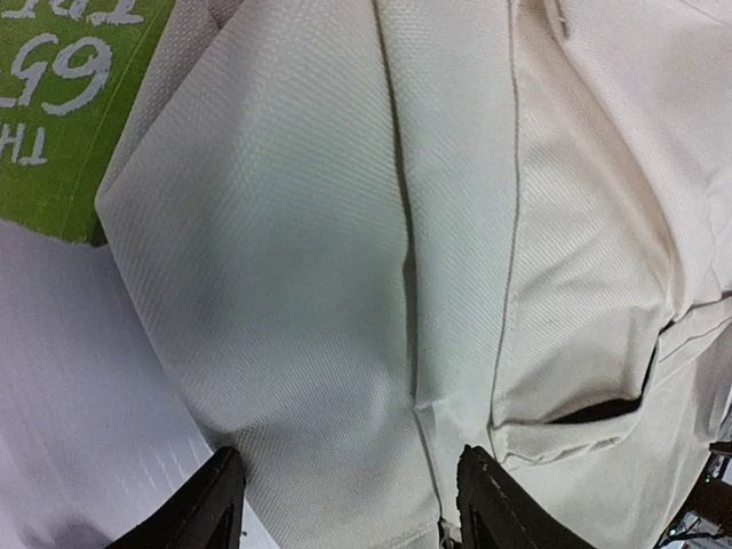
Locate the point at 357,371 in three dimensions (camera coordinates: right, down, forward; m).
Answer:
(0.000, 0.026, 0.097)

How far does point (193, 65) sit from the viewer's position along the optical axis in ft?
0.212

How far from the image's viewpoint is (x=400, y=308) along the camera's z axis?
3.85 inches

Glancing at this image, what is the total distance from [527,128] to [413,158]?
4.3 cm

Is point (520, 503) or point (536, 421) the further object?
point (536, 421)

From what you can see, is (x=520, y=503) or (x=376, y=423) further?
(x=376, y=423)

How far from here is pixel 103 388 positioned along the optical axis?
0.091 meters

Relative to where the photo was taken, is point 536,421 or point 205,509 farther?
point 536,421

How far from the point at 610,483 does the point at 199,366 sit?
0.238 metres

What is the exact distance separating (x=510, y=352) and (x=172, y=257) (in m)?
0.103

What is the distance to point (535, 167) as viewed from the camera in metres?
0.102

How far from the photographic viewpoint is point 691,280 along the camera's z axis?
5.43 inches

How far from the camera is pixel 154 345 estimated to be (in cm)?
7.9

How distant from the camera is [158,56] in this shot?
2.45 inches

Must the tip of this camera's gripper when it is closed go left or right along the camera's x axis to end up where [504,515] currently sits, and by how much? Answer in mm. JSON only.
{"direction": "right", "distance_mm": 29}

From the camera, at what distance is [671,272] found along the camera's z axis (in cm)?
13.7

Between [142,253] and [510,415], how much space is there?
5.05 inches

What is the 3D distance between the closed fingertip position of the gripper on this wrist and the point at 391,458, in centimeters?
1.8

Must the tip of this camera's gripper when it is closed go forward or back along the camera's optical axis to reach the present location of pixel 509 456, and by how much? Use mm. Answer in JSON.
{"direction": "forward", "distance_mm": 38}

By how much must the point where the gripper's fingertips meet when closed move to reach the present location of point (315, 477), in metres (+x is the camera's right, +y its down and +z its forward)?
(-0.012, 0.007, 0.005)

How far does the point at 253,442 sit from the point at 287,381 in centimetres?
2.0

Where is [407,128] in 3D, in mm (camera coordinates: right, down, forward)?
(11, -29, 79)

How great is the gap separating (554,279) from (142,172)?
0.118 m

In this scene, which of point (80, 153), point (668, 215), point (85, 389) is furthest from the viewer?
point (668, 215)

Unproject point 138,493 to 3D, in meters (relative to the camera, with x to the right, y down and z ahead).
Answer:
(-0.070, 0.073, 0.097)

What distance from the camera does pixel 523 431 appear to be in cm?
12.9

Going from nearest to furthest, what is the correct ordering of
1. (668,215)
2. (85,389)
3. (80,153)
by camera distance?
(80,153) < (85,389) < (668,215)
